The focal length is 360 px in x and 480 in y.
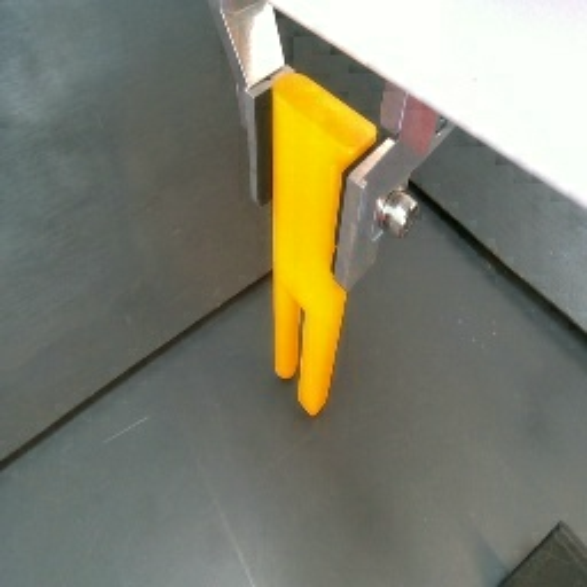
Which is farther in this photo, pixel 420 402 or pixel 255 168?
pixel 420 402

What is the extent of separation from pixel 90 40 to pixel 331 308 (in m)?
0.202

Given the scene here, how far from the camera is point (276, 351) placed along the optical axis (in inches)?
9.04

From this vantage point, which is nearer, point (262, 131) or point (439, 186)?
point (262, 131)

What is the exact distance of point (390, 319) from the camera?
0.890 feet

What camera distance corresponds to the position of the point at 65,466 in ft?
0.740

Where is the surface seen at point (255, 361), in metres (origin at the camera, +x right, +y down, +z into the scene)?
(-0.022, 0.035, 0.258)

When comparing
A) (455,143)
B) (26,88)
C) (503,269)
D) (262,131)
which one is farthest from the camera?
(455,143)

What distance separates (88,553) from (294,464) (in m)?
0.123

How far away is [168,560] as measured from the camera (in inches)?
7.83

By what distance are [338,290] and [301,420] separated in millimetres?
100

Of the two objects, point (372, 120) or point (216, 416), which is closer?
point (216, 416)

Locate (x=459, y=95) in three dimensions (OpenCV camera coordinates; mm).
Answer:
(34, -29, 70)

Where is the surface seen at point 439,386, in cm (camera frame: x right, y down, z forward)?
(10.4, 4.6, 24.4)

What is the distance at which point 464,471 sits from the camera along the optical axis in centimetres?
21.7

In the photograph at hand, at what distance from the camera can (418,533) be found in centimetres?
20.2

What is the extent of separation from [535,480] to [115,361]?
0.272 metres

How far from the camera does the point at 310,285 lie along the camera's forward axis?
0.165m

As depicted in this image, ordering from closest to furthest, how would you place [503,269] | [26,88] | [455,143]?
1. [26,88]
2. [503,269]
3. [455,143]

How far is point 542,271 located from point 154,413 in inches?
11.43

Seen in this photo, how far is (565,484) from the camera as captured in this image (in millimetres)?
211

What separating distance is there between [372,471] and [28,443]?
0.218 meters

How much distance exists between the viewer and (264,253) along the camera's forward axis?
284 mm
